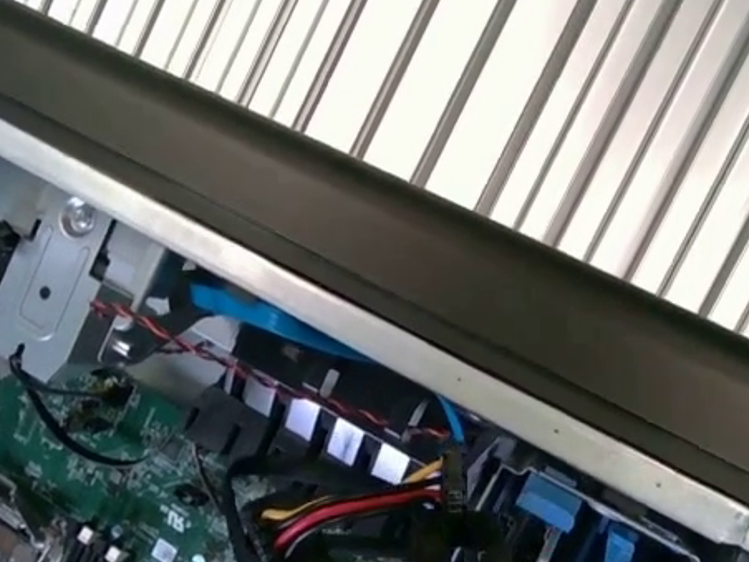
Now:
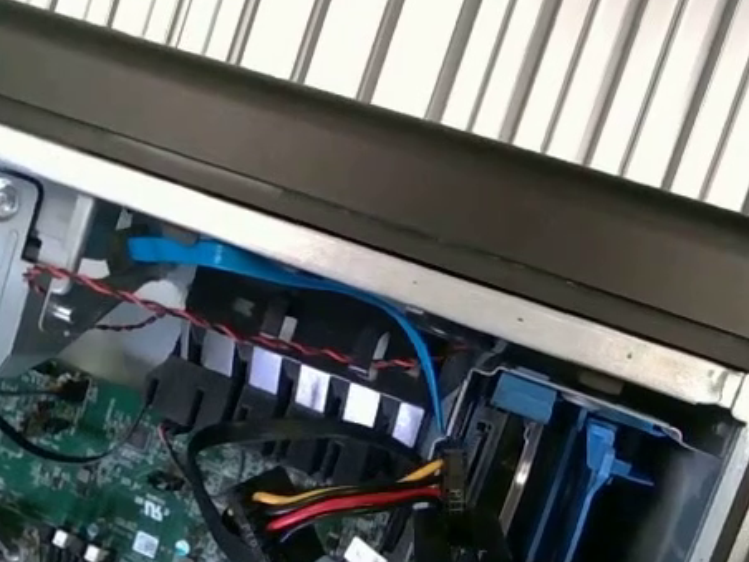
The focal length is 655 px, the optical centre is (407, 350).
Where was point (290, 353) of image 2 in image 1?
[328, 406]
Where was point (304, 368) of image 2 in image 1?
[339, 422]
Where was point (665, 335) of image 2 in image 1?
[696, 470]
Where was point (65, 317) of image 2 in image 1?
[123, 352]
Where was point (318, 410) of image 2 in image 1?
[348, 463]
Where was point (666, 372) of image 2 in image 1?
[693, 506]
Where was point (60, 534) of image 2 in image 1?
[86, 531]
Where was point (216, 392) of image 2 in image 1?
[252, 429]
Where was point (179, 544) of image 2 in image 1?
[196, 558]
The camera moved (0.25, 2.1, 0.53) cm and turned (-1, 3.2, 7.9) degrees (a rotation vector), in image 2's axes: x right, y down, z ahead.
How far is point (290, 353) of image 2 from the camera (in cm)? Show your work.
In image 1: (328, 406)
Lens distortion: small
Corrected for the turn = (328, 406) rotated by (1, -3.2, -7.9) degrees = (299, 408)
Parallax in y = 408 − 353 = 55 px
Pixels from centre = 408 − 350 = 58 px
Depth = (focal length × move down − pixels from centre × move ahead) / parallax = (655 × 2.1 − 58 × 0.53) / 55 = (1375.5 − 30.74) / 55 = 1344.76 / 55 = 24.5 cm
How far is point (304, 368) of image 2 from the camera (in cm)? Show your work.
In image 1: (339, 422)
Lens distortion: small
Corrected for the turn = (339, 422) rotated by (1, -3.2, -7.9) degrees = (312, 422)
Parallax in y = 422 − 368 = 54 px
Pixels from centre = 422 − 350 = 72 px
Depth = (focal length × move down − pixels from centre × move ahead) / parallax = (655 × 2.1 − 72 × 0.53) / 54 = (1375.5 − 38.16) / 54 = 1337.34 / 54 = 24.8 cm
